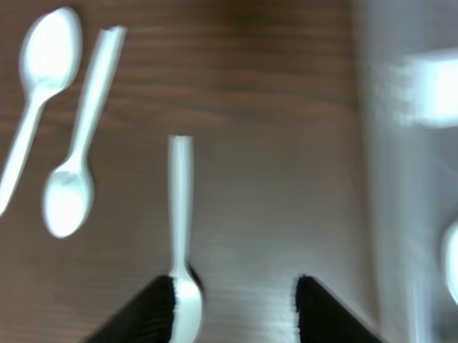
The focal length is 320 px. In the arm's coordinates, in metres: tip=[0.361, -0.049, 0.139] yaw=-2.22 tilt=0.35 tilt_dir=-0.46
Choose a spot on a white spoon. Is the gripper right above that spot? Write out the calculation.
White spoon: pixel (187, 311)
Where the gripper would land: (243, 201)
Gap right in the image ≈ -0.044 m
Gap up in the image ≈ -0.092 m
Image right, in the arm's axes = (cos(yaw), sin(yaw)) = (cos(-2.22), sin(-2.22)) = (-0.605, -0.797)
Image up, in the arm's axes = (-sin(yaw), cos(yaw)) = (0.797, -0.605)
Move = gap right × image right + gap up × image up = -0.044 × (-0.605, -0.797) + (-0.092) × (0.797, -0.605) = (-0.047, 0.091) m
Target = tip + move = (0.361, -0.049) + (-0.047, 0.091) = (0.314, 0.042) m
Distance to move = √((-0.047)² + 0.091²) = 0.102 m
Lined up (within 0.02 m)? 0.102 ≥ 0.02, so no
